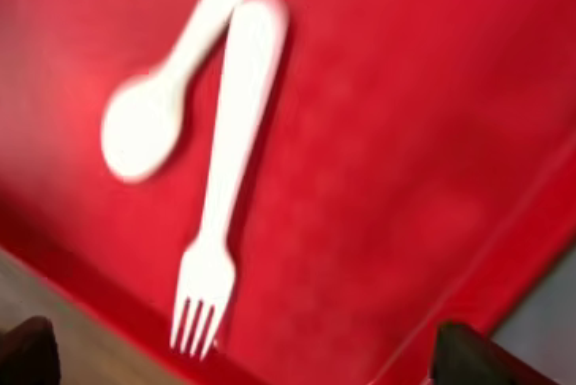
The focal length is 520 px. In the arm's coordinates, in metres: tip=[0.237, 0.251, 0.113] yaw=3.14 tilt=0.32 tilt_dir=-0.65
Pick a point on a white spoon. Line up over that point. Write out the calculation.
White spoon: at (203, 30)
Where the gripper would land: (323, 170)
Gap right in the picture ≈ -0.051 m
Gap up in the picture ≈ 0.056 m
Picture right, in the arm's axes = (cos(yaw), sin(yaw)) = (cos(3.14), sin(3.14)) = (-1.000, 0.002)
Picture up, in the arm's axes = (-sin(yaw), cos(yaw)) = (-0.002, -1.000)
Move = gap right · picture right + gap up · picture up = -0.051 · (-1.000, 0.002) + 0.056 · (-0.002, -1.000) = (0.051, -0.056) m
New position = tip + move = (0.237, 0.251) + (0.051, -0.056) = (0.288, 0.195) m
Length of the move = √(0.051² + (-0.056)²) = 0.076 m
Lined up before moving (within 0.02 m)? 0.076 ≥ 0.02, so no
